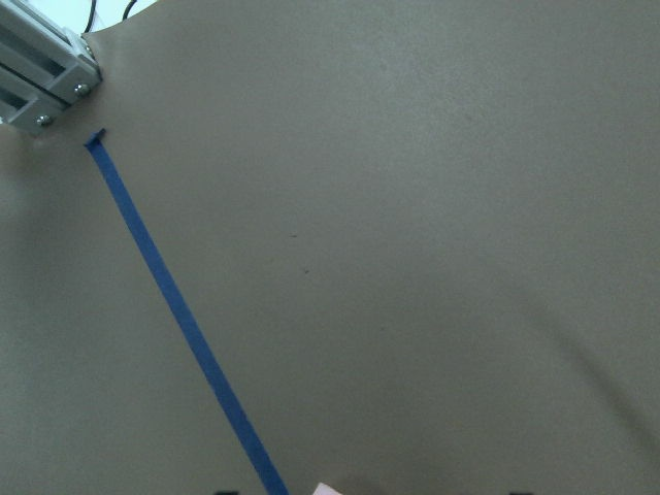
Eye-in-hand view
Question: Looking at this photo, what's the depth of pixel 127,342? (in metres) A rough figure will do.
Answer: 0.28 metres.

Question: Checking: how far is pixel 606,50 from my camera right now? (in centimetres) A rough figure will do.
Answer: 24 centimetres.

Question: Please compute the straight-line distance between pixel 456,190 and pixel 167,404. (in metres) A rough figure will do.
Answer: 0.19 metres.

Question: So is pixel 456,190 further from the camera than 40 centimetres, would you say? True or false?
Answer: False.

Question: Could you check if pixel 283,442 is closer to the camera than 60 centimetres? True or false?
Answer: True.

